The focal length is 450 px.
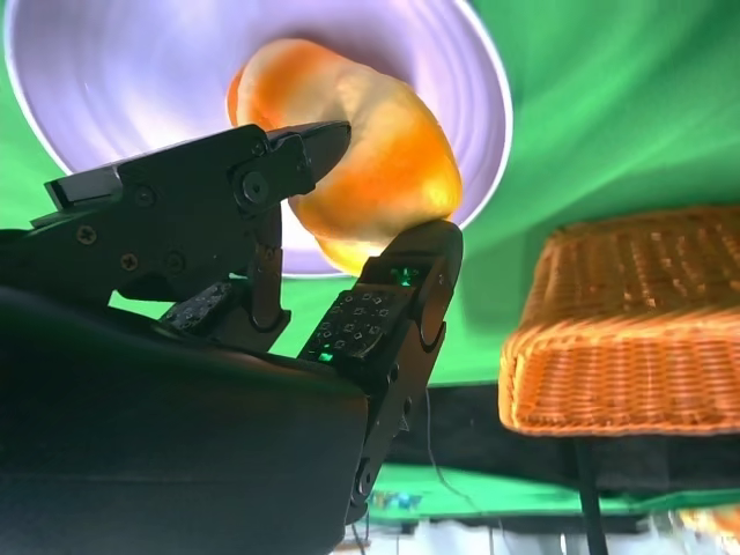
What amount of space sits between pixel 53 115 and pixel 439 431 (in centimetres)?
68.5

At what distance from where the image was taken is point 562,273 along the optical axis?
0.24 m

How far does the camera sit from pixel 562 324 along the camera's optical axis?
207 mm

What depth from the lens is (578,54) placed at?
0.567 ft

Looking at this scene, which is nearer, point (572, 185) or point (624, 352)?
point (572, 185)

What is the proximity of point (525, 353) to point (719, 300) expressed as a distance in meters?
0.09

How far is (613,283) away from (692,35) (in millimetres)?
108

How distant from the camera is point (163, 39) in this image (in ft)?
0.54

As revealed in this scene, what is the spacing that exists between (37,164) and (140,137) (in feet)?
0.23

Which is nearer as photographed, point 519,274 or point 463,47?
point 463,47

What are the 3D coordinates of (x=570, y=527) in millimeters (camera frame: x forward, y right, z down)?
(989, 429, 560)

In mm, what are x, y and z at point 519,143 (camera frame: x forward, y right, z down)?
(210, 66, -62)

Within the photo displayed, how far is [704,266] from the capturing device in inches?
8.30

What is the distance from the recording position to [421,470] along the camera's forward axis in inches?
28.02

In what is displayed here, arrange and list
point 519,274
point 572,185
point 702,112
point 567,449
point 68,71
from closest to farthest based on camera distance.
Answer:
point 68,71 < point 702,112 < point 572,185 < point 519,274 < point 567,449

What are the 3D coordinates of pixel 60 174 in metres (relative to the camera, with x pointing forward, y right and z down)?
(0.225, -0.161, -0.052)

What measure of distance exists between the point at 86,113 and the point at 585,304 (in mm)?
234

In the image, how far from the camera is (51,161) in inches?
8.55

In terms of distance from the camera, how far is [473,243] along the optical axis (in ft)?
0.90

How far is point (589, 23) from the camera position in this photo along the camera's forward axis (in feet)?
0.53

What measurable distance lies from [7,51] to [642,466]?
2.688 feet

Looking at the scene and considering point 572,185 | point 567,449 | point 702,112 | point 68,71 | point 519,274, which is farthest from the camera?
point 567,449

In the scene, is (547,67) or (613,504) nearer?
(547,67)
